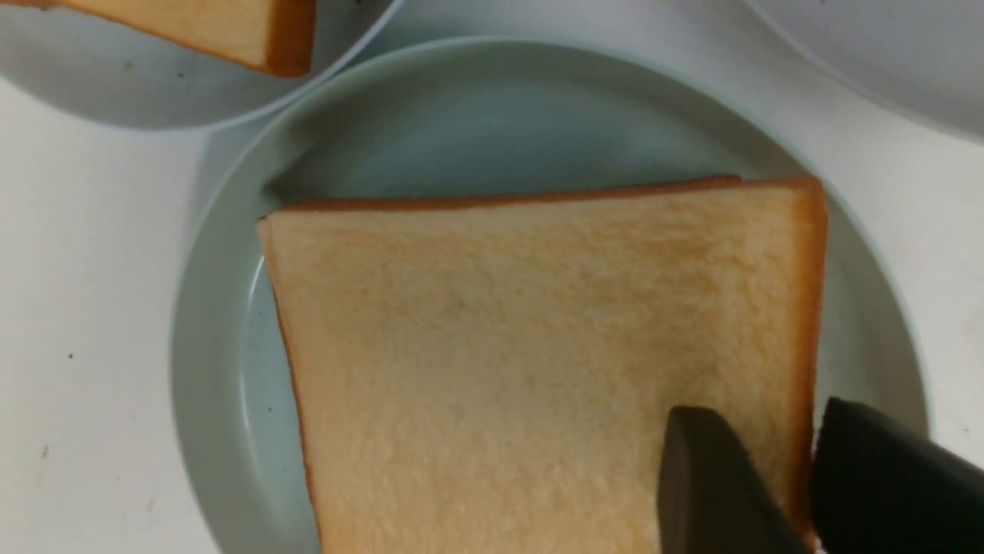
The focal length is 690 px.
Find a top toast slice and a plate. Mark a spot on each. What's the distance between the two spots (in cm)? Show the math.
Top toast slice: at (499, 345), depth ~ 13.3 cm
Plate: at (219, 345), depth ~ 20.5 cm
Gap across the image ~ 8.2 cm
Depth gap = 20.5 - 13.3 = 7.2 cm
Straight-line distance = sqrt(gap across the image**2 + depth gap**2) = sqrt(8.2**2 + 7.2**2) = 10.9 cm
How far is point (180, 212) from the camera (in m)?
0.212
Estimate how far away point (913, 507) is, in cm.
9.1
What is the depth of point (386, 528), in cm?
15.2
